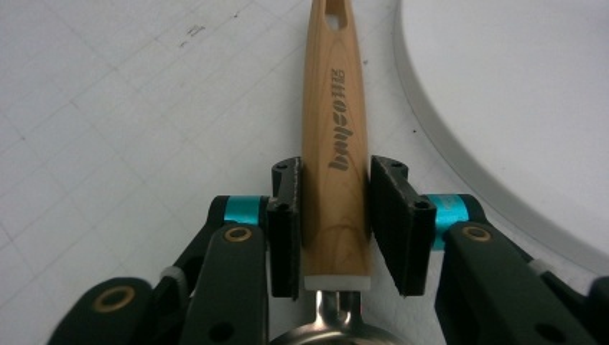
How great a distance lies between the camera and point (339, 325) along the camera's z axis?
7.5 centimetres

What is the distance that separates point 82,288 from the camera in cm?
10.6

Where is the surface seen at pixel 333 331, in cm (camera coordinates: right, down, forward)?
(0.7, 3.8, 7.4)

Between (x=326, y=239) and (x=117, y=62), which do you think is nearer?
(x=326, y=239)

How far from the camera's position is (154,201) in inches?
4.59

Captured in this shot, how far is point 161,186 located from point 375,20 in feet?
0.391

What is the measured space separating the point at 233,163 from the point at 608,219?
122 millimetres

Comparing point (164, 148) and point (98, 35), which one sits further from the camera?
point (98, 35)

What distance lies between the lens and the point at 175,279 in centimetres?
6.4

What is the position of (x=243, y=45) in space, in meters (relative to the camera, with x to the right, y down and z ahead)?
(-0.028, -0.059, 0.145)

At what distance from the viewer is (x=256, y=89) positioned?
0.440 feet

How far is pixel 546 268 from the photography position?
6.1 cm

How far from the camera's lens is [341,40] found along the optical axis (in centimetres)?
10.4

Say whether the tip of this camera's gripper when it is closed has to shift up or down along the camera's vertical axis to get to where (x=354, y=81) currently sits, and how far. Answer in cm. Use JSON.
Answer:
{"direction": "up", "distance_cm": 3.5}

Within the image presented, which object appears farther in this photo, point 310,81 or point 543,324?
point 310,81

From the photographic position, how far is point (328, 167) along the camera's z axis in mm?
88

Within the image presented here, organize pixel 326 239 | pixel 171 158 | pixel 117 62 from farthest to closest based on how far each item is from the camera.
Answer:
pixel 117 62 → pixel 171 158 → pixel 326 239

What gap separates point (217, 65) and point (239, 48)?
1.3 centimetres

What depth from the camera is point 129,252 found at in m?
0.110

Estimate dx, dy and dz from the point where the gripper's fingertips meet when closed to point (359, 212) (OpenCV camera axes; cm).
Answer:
(0.6, 0.4, -2.8)

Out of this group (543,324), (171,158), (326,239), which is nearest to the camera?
(543,324)

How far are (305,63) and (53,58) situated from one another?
129 millimetres

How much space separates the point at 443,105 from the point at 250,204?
77 mm

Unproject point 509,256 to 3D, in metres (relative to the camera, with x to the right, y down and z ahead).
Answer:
(0.039, 0.016, 0.059)

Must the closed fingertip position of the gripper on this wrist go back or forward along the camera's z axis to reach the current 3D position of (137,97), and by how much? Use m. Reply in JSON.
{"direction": "forward", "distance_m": 0.025}

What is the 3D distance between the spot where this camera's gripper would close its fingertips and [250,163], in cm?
3.2

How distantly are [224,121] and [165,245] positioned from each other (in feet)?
0.173
